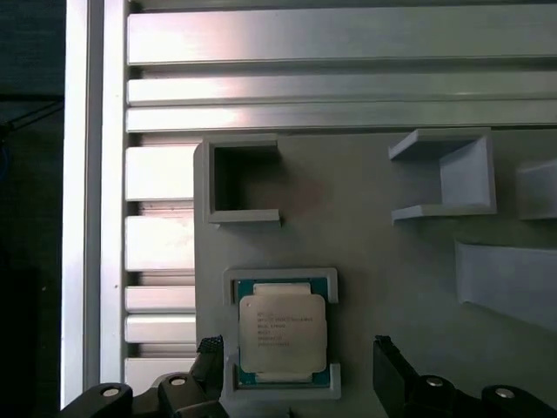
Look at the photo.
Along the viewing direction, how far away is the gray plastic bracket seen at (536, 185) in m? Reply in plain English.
The distance from the camera to the gray plastic bracket seen at (536, 185) is 0.175m.
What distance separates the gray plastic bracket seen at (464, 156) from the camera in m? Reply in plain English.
Relative to the camera, the gray plastic bracket seen at (464, 156) sits at a depth of 0.162m.
